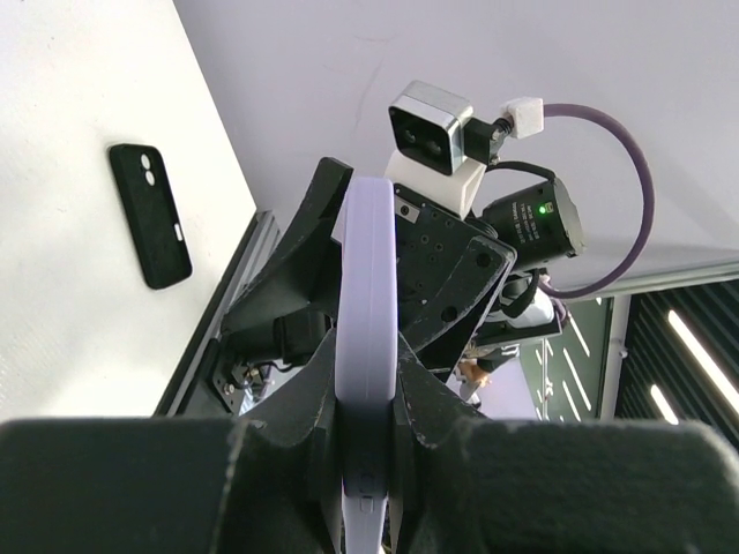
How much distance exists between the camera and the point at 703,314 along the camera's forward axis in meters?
3.294

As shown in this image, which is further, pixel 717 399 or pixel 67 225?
pixel 717 399

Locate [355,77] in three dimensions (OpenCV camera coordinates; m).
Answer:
(-0.027, -0.322, 0.704)

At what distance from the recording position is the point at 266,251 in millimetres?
786

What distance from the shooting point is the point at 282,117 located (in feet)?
2.441

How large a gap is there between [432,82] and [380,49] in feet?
0.307

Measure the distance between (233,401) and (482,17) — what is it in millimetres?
633

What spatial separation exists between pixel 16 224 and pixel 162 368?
7.63 inches

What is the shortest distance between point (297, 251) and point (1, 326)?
211 mm

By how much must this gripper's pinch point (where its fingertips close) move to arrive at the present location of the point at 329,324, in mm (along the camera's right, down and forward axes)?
(-54, 36, 443)

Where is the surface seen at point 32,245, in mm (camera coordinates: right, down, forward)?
(-253, -29, 333)

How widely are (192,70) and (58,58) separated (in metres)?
0.260

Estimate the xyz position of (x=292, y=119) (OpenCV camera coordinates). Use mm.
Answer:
(-132, -272, 746)

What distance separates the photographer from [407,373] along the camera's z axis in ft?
0.332

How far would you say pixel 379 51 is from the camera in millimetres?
679

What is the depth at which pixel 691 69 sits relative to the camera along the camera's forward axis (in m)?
0.665

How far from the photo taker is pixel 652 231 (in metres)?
0.838

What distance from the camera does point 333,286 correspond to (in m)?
0.302

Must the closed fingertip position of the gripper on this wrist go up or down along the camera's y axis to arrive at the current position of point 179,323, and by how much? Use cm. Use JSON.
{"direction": "down", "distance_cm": 2.7}

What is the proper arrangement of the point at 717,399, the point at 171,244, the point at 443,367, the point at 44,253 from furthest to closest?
the point at 717,399
the point at 171,244
the point at 44,253
the point at 443,367

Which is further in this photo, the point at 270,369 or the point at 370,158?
the point at 370,158

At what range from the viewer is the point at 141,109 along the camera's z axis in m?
0.494

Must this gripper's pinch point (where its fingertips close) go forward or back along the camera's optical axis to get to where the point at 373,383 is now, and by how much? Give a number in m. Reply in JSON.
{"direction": "back", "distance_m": 0.059}

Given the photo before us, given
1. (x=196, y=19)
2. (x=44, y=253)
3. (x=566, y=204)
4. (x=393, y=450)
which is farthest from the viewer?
(x=196, y=19)

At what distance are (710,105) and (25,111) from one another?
87.7cm

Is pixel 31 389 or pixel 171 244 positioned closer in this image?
pixel 31 389

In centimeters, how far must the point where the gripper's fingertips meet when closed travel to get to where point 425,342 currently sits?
8.6
